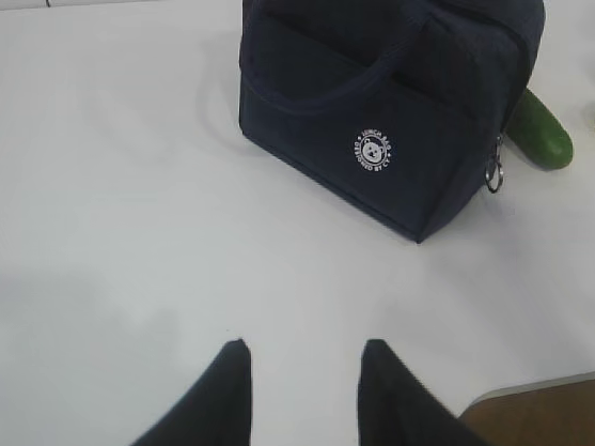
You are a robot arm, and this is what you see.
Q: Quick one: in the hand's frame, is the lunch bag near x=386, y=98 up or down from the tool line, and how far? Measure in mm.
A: The TCP, moving up or down in the gripper's own frame to center on the lunch bag near x=386, y=98, needs to go 35 millimetres up.
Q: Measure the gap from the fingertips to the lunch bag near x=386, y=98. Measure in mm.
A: The fingertips are 294 millimetres from the lunch bag near x=386, y=98.
